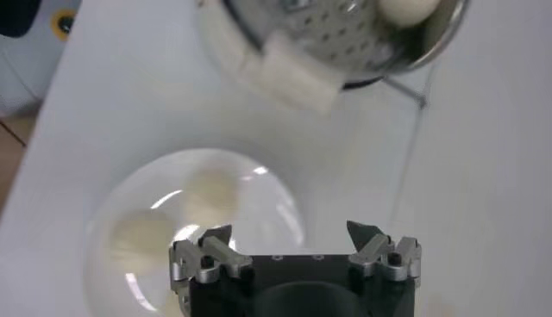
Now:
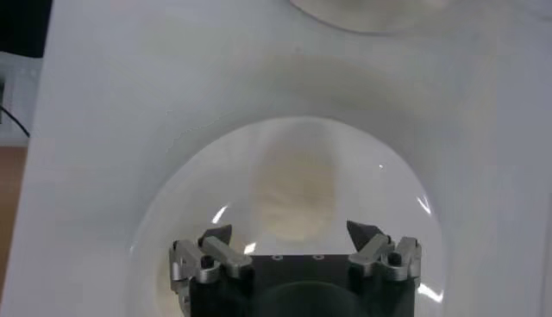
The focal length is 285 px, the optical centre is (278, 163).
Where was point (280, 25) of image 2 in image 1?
[221, 84]
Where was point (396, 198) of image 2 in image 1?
[280, 209]
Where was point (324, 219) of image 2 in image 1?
[230, 216]
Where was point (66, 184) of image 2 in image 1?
[54, 169]
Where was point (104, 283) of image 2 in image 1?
[69, 239]
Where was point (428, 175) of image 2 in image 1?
[307, 197]
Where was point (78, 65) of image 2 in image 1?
[76, 90]
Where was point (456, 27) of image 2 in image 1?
[343, 103]
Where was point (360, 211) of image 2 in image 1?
[256, 214]
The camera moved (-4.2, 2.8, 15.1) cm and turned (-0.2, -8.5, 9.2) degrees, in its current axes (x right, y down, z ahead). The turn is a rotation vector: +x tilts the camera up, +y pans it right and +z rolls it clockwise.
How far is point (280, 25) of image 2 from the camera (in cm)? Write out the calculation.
Same point in image 1: (221, 84)
Lens distortion: small
Without the rotation = (221, 84) rotated by (0.2, 8.5, -9.2) degrees = (252, 91)
Parallax in y = 91 - 25 = 66 px
Pixels from centre = 91 - 163 = -72 px
Depth = (focal length * move down - pixels from centre * move ahead) / parallax = (285 * 2.8 - (-72) * 15.1) / 66 = (798 - (-1087.2)) / 66 = 1885.2 / 66 = 28.6 cm
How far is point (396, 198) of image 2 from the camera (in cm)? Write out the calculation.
Same point in image 1: (280, 209)
Lens distortion: small
Without the rotation = (280, 209) rotated by (0.2, 8.5, -9.2) degrees = (330, 204)
Parallax in x = 330 - 396 = -66 px
Pixels from centre = 330 - 278 = 52 px
Depth = (focal length * move right - pixels from centre * move ahead) / parallax = (285 * (-4.2) - 52 * 15.1) / (-66) = (-1197 - 785.2) / (-66) = -1982.2 / (-66) = 30.0 cm
